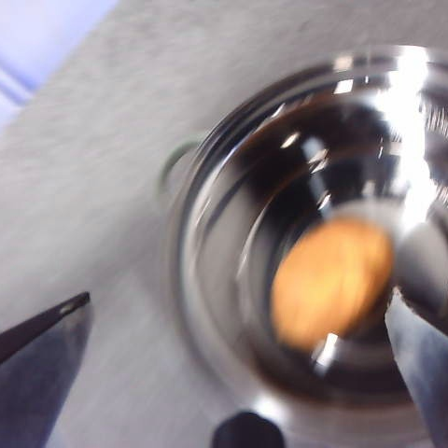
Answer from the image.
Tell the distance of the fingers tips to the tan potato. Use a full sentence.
Right now, the tan potato is 138 mm from the gripper tips.
